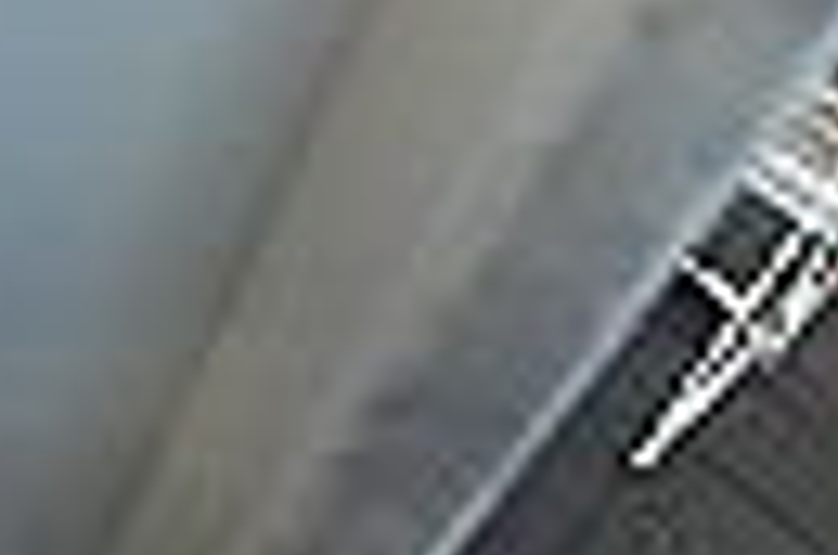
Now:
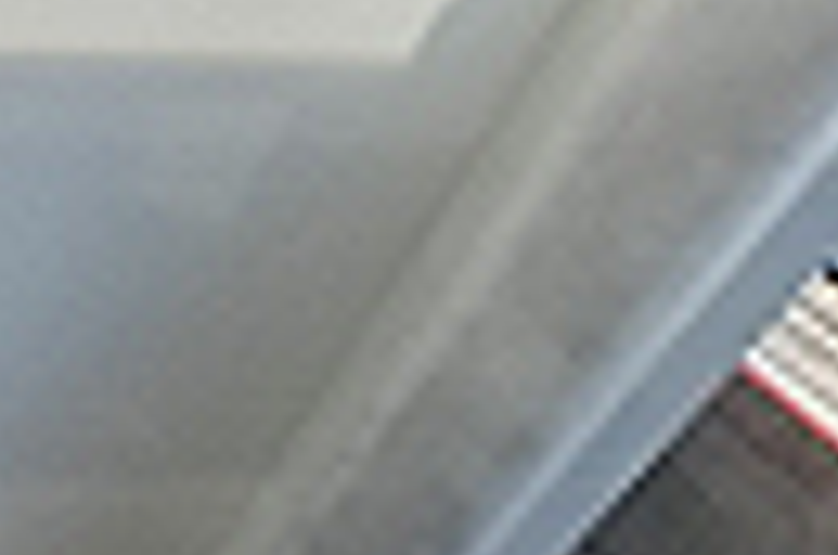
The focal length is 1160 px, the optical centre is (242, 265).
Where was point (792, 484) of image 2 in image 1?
out of view
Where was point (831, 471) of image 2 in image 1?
out of view
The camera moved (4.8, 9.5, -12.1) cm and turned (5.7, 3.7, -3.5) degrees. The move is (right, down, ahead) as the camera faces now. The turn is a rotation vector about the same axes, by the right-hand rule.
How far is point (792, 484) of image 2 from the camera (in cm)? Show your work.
In image 1: out of view, so can't triangulate
Estimated depth ~ 211.8 cm
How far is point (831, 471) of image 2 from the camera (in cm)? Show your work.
In image 1: out of view, so can't triangulate
Estimated depth ~ 219.8 cm
